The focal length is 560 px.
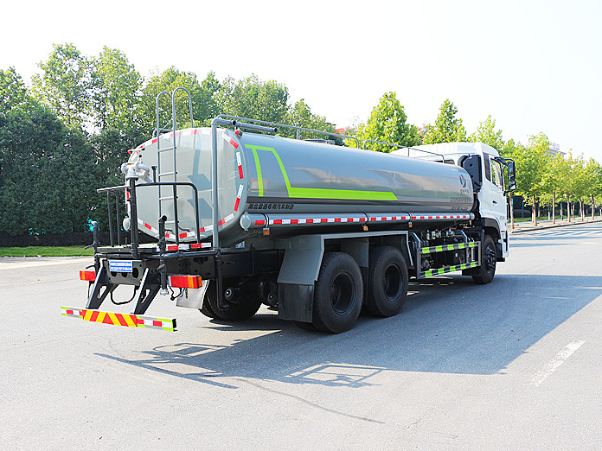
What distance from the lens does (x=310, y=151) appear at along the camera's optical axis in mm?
7550

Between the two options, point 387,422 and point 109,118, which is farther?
point 109,118

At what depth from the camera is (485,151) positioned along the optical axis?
41.5 feet

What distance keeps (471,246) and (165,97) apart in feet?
101

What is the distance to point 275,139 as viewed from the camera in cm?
724

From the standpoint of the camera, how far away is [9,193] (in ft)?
96.6

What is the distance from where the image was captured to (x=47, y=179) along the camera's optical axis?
30.4 meters

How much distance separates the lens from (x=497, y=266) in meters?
16.7

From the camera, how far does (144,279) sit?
257 inches

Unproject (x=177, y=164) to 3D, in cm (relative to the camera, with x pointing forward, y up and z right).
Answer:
(740, 81, -164)

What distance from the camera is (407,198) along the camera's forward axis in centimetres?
942

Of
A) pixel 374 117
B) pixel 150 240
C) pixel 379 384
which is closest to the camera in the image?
pixel 379 384

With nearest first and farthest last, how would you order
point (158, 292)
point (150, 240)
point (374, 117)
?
point (158, 292) < point (150, 240) < point (374, 117)

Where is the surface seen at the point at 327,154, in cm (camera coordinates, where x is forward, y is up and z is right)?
(780, 100, 37)

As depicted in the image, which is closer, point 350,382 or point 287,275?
point 350,382

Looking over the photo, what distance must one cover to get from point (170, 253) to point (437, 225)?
6104 mm

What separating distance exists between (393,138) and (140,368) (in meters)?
27.2

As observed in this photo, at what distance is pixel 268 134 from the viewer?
745cm

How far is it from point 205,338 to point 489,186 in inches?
314

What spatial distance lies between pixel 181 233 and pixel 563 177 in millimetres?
56052

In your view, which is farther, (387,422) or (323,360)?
(323,360)

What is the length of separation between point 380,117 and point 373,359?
90.0ft

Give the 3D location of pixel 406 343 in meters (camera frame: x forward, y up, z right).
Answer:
(7.01, -1.49, 1.32)
